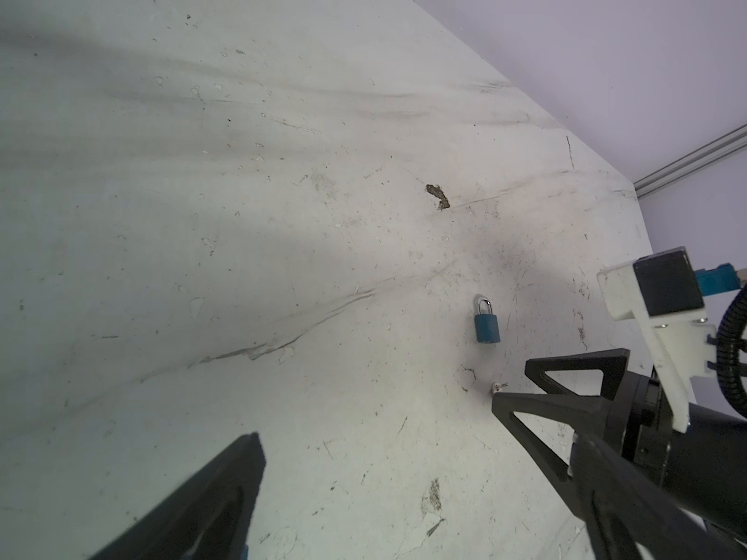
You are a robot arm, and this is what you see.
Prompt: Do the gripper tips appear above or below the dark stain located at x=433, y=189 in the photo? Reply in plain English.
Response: The gripper tips appear below the dark stain located at x=433, y=189 in the photo.

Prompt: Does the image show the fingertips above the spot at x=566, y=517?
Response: Yes.

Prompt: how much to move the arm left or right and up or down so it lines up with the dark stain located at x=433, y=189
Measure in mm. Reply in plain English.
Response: You'd go 17 mm right and 16 mm up.

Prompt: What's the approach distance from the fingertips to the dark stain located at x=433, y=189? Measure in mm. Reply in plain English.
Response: Something like 266 mm.

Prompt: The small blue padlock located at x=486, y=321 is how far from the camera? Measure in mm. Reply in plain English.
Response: Approximately 296 mm.

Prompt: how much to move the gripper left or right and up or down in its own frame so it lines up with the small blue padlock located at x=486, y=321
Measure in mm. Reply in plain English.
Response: Move 65 mm right and 81 mm down.

